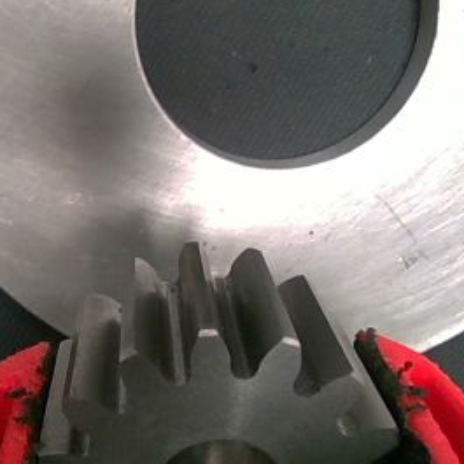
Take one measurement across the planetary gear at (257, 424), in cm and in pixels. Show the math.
Physical size ≈ 3.9 cm
Endpoints: (44, 427), (392, 423)
Size in pixels = √((392 − 44)² + (427 − 423)²) = 348 px
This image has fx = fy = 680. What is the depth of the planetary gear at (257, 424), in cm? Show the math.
Depth = focal length × physical size ÷ size in pixels = 680 × 3.9 ÷ 348 = 7.6 cm
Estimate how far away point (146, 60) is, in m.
0.119
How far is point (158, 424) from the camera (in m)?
0.074
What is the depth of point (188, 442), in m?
0.074
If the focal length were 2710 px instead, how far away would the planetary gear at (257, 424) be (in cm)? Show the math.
Depth = focal length × physical size ÷ size in pixels = 2710 × 3.9 ÷ 348 = 30.4 cm
